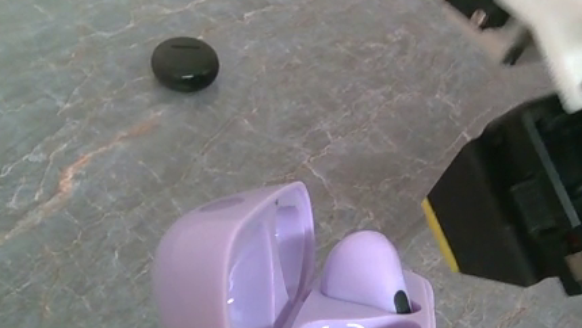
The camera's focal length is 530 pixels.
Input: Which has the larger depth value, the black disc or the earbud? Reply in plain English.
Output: Between the black disc and the earbud, the one lying at greater depth is the black disc.
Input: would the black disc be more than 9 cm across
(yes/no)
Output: no
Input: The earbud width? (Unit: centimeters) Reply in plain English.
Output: The earbud is roughly 1.2 cm across.
